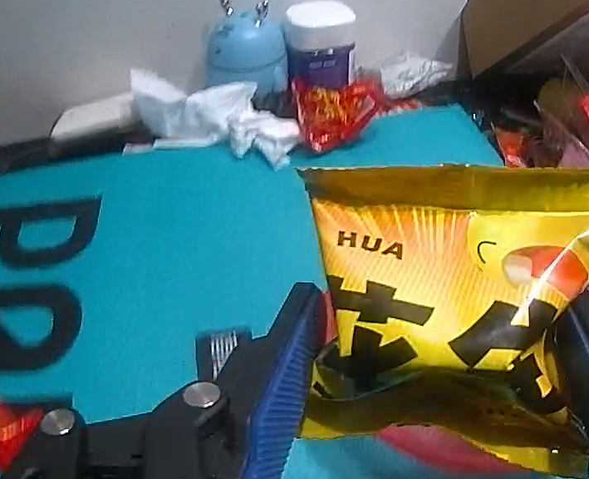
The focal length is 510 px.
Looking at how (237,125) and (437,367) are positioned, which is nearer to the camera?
(437,367)

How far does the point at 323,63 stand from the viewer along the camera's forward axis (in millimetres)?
490

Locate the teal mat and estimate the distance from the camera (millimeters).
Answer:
(148, 268), 383 millimeters

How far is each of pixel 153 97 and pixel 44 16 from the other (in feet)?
0.56

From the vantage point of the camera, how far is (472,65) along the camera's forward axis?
52.9cm

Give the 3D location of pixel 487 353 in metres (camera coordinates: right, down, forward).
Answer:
(0.034, 0.021, 0.087)

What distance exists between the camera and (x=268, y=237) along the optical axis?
0.40 m

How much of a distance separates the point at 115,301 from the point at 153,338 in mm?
47

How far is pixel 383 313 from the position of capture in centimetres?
9.5

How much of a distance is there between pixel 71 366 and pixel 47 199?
7.42 inches

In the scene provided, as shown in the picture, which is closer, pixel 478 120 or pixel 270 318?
pixel 270 318

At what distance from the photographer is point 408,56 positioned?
52.5 centimetres

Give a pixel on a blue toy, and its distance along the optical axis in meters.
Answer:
(243, 47), 0.462 meters

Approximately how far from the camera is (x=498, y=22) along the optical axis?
1.503 ft

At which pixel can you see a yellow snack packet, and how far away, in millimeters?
(463,268), 95 millimeters

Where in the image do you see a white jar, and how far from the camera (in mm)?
[318,47], 480 mm

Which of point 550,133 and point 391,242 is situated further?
point 550,133

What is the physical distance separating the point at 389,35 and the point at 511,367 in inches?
20.76

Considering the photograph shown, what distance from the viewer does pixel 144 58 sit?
0.52 meters

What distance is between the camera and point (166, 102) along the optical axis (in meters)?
0.47

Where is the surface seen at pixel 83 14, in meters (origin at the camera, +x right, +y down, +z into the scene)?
(-0.239, -0.221, 0.476)
